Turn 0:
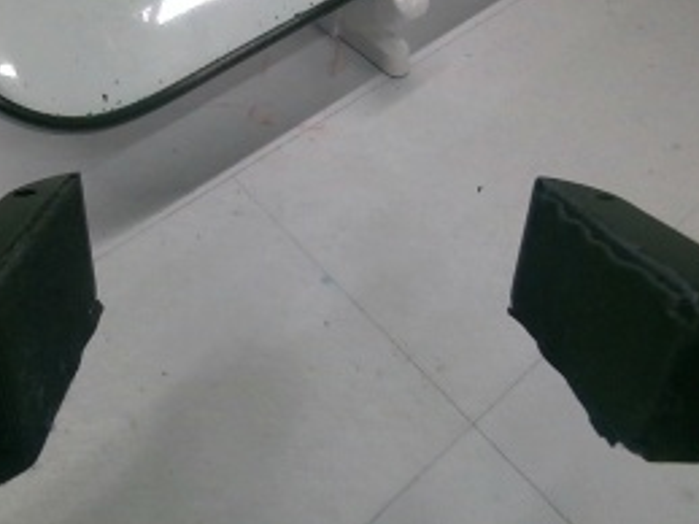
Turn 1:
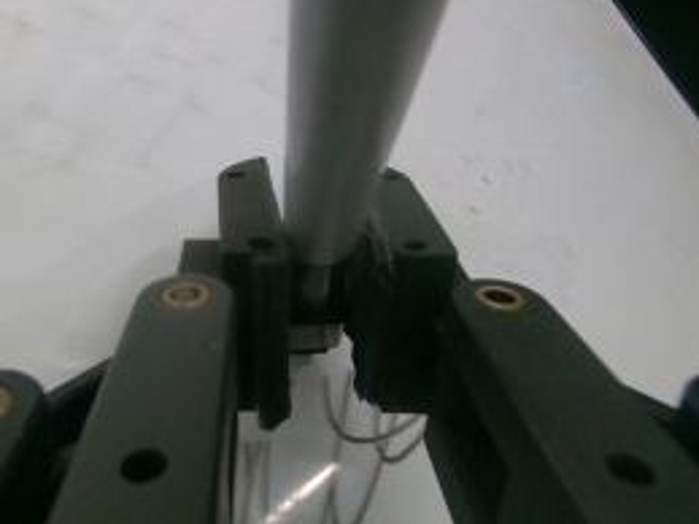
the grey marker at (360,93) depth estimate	2.3 in
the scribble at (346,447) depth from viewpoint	4.6 in
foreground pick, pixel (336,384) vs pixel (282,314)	pixel (282,314)
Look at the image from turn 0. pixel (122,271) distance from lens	5.8 in
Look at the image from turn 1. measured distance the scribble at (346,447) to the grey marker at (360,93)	3.1 in
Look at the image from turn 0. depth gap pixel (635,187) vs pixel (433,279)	1.0 in
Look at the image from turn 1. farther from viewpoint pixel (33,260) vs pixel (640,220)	pixel (640,220)
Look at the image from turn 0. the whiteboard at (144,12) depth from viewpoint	5.5 in
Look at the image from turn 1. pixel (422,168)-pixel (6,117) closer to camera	pixel (6,117)
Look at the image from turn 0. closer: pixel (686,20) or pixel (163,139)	pixel (163,139)
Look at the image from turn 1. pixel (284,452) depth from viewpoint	4.3 in
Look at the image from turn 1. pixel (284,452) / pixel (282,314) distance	1.5 in
